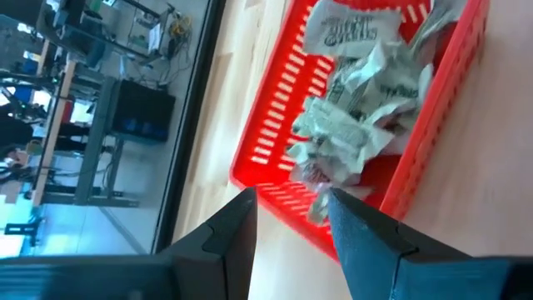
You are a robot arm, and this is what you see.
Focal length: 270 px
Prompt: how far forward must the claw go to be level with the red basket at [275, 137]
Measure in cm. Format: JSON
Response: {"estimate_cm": 9.5}

